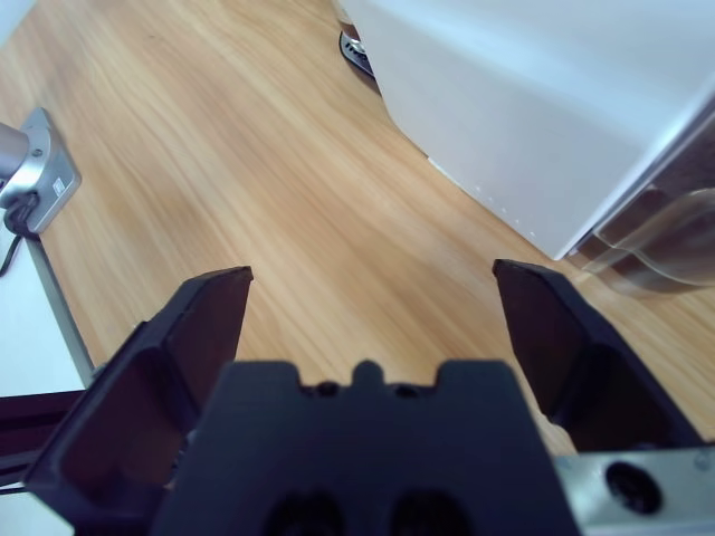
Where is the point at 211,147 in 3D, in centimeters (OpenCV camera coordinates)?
(-16.2, -14.2, 34.5)

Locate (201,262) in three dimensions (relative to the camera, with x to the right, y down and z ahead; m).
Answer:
(-0.161, -0.020, 0.324)

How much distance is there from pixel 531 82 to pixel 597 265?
5.27 inches

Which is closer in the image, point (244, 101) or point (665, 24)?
point (665, 24)

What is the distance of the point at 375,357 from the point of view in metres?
0.26

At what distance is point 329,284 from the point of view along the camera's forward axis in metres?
0.28

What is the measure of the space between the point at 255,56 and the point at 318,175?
0.551 feet

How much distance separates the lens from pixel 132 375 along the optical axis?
0.07 metres

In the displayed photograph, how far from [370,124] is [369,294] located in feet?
0.49

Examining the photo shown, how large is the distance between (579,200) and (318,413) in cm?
15.1

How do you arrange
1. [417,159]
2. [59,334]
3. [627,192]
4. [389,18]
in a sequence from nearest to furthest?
[627,192] < [389,18] < [417,159] < [59,334]

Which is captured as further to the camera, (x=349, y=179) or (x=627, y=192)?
(x=349, y=179)

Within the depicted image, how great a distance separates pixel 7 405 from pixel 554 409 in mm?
288

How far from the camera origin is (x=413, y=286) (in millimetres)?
256

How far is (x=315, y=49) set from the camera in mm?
324

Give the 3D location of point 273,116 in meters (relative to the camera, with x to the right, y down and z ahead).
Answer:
(-0.093, -0.165, 0.327)

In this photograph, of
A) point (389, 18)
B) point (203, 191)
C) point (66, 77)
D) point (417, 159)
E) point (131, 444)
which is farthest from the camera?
point (66, 77)

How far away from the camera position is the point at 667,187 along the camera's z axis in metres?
0.11

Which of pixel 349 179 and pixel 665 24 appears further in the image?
pixel 349 179

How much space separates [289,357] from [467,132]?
0.695 feet

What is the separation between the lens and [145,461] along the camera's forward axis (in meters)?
0.07

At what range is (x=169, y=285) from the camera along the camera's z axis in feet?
1.09

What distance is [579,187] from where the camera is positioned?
5.48 inches
